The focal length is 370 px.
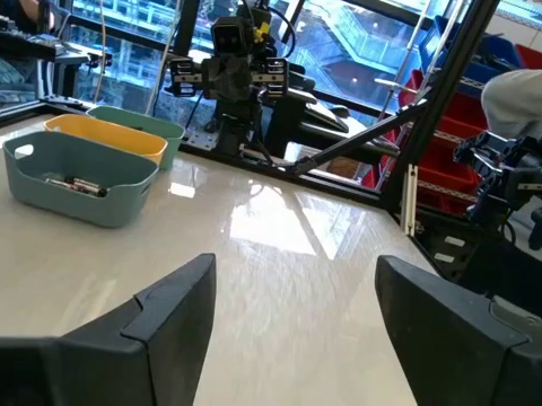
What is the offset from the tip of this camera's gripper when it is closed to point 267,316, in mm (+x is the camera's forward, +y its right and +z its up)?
(247, -9, -91)

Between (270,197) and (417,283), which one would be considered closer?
(417,283)

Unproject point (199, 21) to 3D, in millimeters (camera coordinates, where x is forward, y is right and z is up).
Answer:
(1015, -202, 507)

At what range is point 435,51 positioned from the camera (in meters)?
2.132

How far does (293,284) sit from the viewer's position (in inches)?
16.58

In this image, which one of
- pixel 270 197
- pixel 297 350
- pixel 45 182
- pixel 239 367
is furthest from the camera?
pixel 270 197

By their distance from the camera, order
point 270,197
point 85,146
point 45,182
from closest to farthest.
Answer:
1. point 45,182
2. point 85,146
3. point 270,197

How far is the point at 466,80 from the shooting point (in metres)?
2.135

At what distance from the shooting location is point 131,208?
1.307 ft

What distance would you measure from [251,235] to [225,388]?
25.0cm

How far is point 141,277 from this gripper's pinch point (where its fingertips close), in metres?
0.275

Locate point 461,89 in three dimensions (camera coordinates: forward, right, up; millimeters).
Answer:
(2207, 1118, 669)

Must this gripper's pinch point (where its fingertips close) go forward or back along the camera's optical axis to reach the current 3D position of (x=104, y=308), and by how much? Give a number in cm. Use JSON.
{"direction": "forward", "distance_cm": 18.8}

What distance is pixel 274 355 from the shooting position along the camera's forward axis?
313mm

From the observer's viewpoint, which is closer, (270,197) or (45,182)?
(45,182)

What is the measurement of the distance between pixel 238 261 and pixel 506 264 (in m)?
0.652

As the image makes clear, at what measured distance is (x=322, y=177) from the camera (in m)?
0.802

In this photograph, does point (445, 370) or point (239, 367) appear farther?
point (239, 367)

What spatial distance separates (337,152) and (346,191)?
0.089 m

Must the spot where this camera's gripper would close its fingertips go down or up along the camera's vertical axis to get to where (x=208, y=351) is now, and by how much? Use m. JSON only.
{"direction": "down", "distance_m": 0.101}

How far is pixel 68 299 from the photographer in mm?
292

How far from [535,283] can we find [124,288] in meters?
0.808

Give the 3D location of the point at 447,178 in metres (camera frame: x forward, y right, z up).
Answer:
(2.323, 1.094, 0.151)

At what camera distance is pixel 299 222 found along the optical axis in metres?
0.586

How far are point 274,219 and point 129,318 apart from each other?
506 mm

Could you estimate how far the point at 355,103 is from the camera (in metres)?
3.129

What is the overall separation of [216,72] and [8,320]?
1.385 ft
